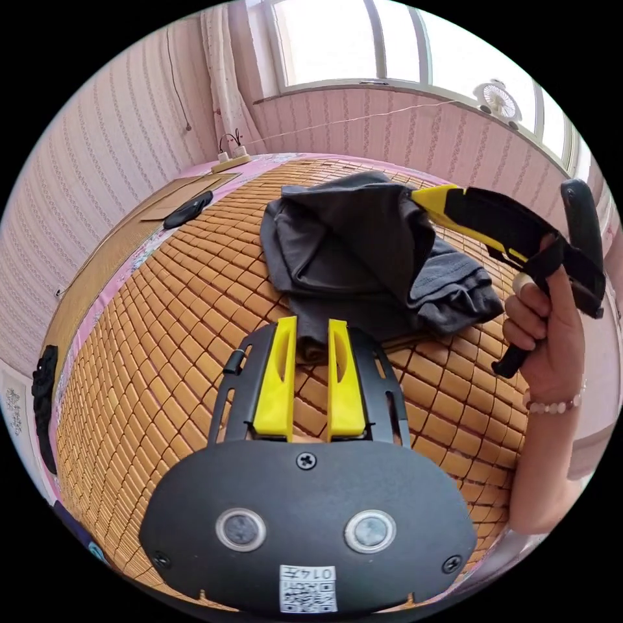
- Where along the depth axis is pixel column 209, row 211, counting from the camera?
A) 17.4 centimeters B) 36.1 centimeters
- B)
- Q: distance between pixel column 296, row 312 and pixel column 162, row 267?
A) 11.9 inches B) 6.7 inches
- A)
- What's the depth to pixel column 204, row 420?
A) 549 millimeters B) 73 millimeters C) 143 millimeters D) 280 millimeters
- C)
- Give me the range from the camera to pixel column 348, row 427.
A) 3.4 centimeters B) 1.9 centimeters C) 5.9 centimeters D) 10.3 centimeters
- C)
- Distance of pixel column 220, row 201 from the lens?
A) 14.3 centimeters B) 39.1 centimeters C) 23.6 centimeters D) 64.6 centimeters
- B)
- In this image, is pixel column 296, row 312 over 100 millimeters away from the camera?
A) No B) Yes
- B)
